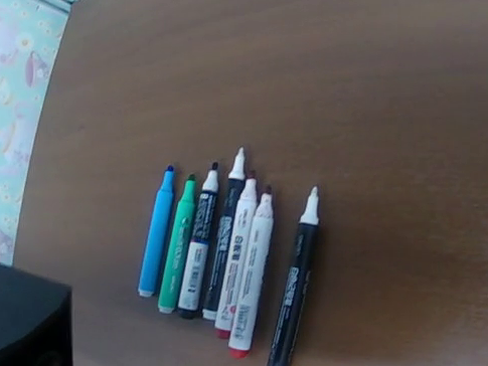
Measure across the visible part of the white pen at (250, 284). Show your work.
Actual size ≈ 13.2 cm
Endpoints: (237, 357), (269, 186)
Apparent size = √((269 - 237)² + (357 - 186)²) = 174 px
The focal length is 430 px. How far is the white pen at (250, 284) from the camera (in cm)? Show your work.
Distance = focal length × actual size / apparent size = 430 × 13.2 / 174 = 32.6 cm
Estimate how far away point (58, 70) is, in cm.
63.5
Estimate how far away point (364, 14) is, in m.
0.295
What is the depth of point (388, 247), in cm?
25.9
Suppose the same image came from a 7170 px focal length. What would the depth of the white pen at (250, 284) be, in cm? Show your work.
Distance = focal length × actual size / apparent size = 7170 × 13.2 / 174 = 543.9 cm
